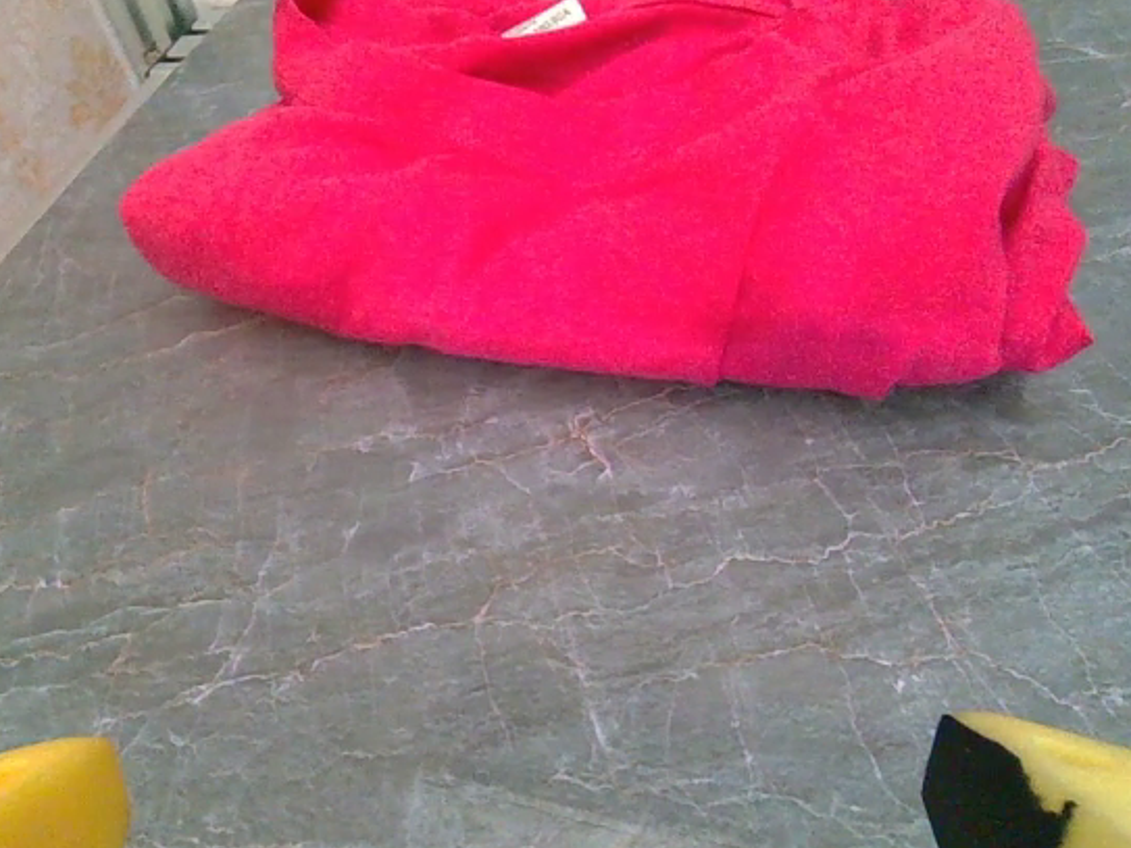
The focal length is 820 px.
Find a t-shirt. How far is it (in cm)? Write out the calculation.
Pixel: (648, 186)
Opposite edges: (220, 131), (1068, 204)
Size in the image = sqrt((1068 - 220)**2 + (204 - 131)**2) = 851 px
Actual size ~ 22.1 cm
Depth = focal length * actual size / size in the image = 820 * 22.1 / 851 = 21.3 cm
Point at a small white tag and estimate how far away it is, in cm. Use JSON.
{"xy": [544, 17], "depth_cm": 24.0}
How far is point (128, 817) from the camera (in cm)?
9.6
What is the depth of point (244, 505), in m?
0.208
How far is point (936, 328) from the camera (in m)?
0.174
